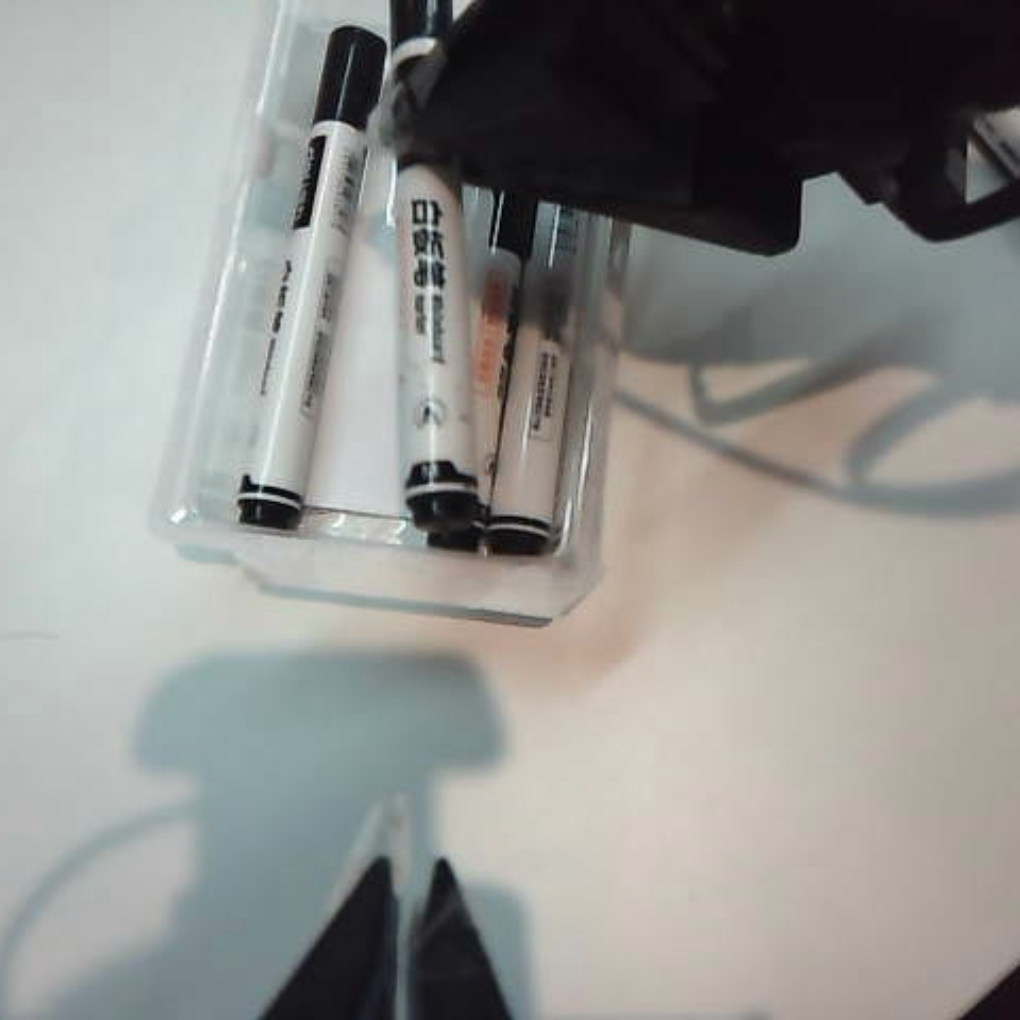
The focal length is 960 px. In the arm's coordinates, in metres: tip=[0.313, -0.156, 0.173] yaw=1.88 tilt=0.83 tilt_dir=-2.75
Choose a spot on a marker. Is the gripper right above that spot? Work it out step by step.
Marker: at (434, 341)
Spot straight below the gripper: (504, 861)
Offset right in the image ≈ -0.016 m
Offset up in the image ≈ 0.111 m
Image right, in the arm's axes = (cos(yaw), sin(yaw)) = (cos(1.88), sin(1.88)) = (-0.304, 0.953)
Image up, in the arm's axes = (-sin(yaw), cos(yaw)) = (-0.953, -0.304)
Move = offset right * image right + offset up * image up = -0.016 * (-0.304, 0.953) + 0.111 * (-0.953, -0.304) = (-0.101, -0.049) m
Goal = tip + move = (0.313, -0.156) + (-0.101, -0.049) = (0.212, -0.205) m
Length of the move = sqrt((-0.101)^2 + (-0.049)^2) = 0.112 m
Lined up (within 0.02 m)? 0.112 >= 0.02, so no
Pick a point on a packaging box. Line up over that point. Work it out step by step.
Packaging box: at (230, 279)
Spot straight below the gripper: (504, 861)
Offset right in the image ≈ -0.078 m
Offset up in the image ≈ 0.148 m
Image right, in the arm's axes = (cos(yaw), sin(yaw)) = (cos(1.88), sin(1.88)) = (-0.304, 0.953)
Image up, in the arm's axes = (-sin(yaw), cos(yaw)) = (-0.953, -0.304)
Move = offset right * image right + offset up * image up = -0.078 * (-0.304, 0.953) + 0.148 * (-0.953, -0.304) = (-0.117, -0.119) m
Goal = tip + move = (0.313, -0.156) + (-0.117, -0.119) = (0.196, -0.275) m
Length of the move = sqrt((-0.117)^2 + (-0.119)^2) = 0.167 m
Already lined up (within 0.02 m)? 0.167 >= 0.02, so no
